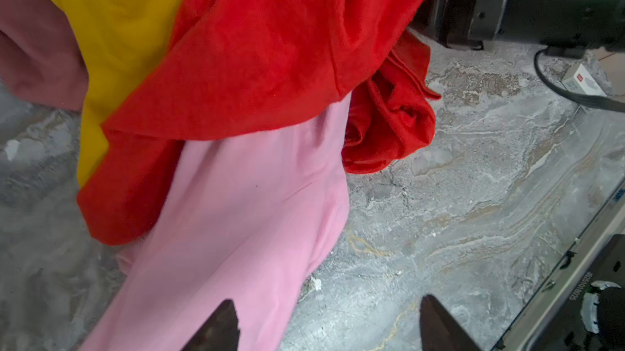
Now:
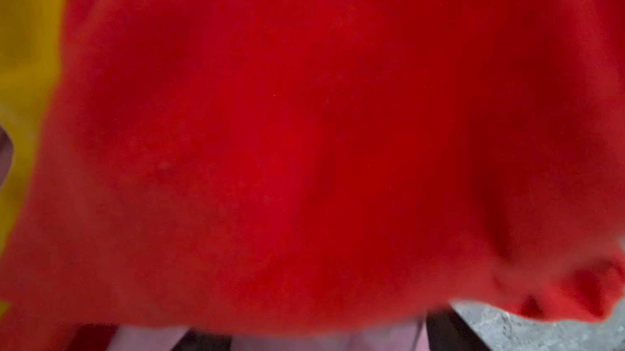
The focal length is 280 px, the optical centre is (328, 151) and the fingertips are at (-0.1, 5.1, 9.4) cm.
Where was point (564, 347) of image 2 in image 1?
[438, 211]
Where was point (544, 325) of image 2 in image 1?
[427, 199]
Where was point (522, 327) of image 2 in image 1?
[414, 200]
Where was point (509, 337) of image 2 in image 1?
[406, 205]
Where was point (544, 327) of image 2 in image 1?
[427, 200]
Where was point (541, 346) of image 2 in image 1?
[425, 211]
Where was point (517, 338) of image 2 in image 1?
[411, 206]
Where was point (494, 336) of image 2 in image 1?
[398, 205]
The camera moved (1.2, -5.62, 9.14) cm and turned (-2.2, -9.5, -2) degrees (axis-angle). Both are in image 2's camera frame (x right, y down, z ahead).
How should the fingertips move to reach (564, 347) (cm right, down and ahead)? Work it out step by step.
Same point in image 1: (438, 211)
Lens distortion: small
Corrected for the turn = (438, 211) rotated by (2.2, 9.5, 2) degrees = (492, 209)
Shift in y = 209 − 347 = -138 px
Pixels from centre = 209 − 151 = 58 px
Depth = (focal length × move down − pixels from centre × move ahead) / shift = (280 × (-5.62) − 58 × 9.14) / (-138) = (-1573.6 − 530.12) / (-138) = -2103.72 / (-138) = 15.2 cm
Right of the camera ≈ 12.9 cm
Down from the camera ≈ 10.0 cm
Offset = (right, down, depth) − fingertips = (12.9, 10.0, 15.2) − (-0.1, 5.1, 9.4) = (13.0, 4.9, 5.8) cm
If I closed now, would that point be between the fingertips? no
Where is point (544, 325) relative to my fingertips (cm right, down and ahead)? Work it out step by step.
Same point in image 1: (427, 199)
Lens distortion: small
Corrected for the turn = (427, 199) rotated by (2.2, 9.5, 2) degrees = (480, 196)
Shift in y = 196 − 325 = -129 px
Pixels from centre = 196 − 151 = 45 px
Depth = (focal length × move down − pixels from centre × move ahead) / shift = (280 × (-5.62) − 45 × 9.14) / (-129) = (-1573.6 − 411.3) / (-129) = -1984.9 / (-129) = 15.4 cm
Right of the camera ≈ 12.0 cm
Down from the camera ≈ 9.1 cm
Offset = (right, down, depth) − fingertips = (12.0, 9.1, 15.4) − (-0.1, 5.1, 9.4) = (12.1, 4.0, 6.0) cm
If I closed now, would that point be between the fingertips? no
